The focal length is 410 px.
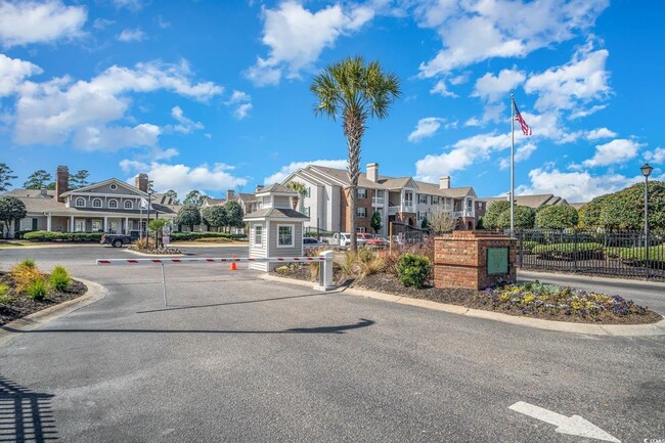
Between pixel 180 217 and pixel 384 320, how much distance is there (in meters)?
52.8

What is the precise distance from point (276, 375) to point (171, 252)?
28768 mm

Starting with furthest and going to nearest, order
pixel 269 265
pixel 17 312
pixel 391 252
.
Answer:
pixel 269 265, pixel 391 252, pixel 17 312

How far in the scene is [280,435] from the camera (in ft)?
11.8

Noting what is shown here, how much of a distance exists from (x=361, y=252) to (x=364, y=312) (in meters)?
5.31

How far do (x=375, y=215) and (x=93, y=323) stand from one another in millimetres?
45250

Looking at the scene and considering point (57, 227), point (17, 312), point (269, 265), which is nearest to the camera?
point (17, 312)

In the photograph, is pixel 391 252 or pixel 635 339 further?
pixel 391 252

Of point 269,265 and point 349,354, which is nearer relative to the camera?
point 349,354

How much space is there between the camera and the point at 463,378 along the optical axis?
497cm

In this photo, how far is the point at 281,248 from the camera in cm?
1973

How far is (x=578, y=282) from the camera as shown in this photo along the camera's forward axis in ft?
49.9

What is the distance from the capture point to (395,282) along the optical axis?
11.7 m

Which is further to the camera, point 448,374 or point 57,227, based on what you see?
point 57,227

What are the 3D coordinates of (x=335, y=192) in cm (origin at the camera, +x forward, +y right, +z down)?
(4947, 31, -345)

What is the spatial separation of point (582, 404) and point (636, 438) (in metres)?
0.68

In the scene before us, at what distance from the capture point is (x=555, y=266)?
62.6 ft

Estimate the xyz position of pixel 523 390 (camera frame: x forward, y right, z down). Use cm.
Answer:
(463, 215, 191)

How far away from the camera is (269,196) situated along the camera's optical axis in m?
20.5

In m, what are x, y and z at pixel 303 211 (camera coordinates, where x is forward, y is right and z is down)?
(51.00, -3.62, -1.27)

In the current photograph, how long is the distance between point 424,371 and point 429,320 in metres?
2.99

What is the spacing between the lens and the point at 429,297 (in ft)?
33.1

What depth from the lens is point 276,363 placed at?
18.0 feet
